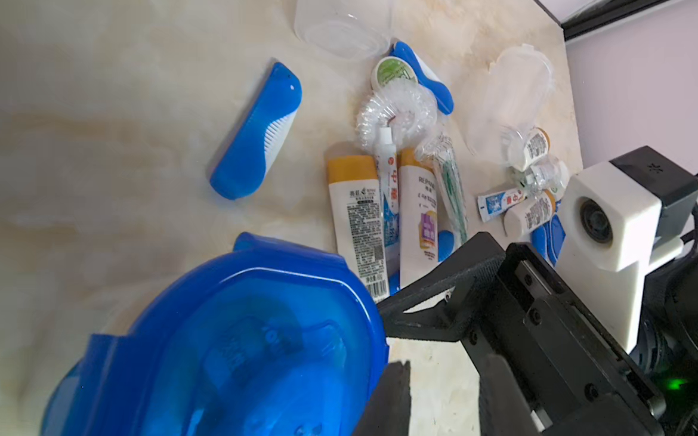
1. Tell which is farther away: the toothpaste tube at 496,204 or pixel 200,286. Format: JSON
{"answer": "toothpaste tube at 496,204"}
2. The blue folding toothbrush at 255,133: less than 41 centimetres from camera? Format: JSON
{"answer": true}
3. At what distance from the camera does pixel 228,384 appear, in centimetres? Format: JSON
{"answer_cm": 11.8}
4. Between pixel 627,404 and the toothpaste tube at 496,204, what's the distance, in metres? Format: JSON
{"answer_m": 0.322}
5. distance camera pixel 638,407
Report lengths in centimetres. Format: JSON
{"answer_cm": 15.5}
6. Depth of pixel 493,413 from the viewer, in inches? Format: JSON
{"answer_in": 3.0}
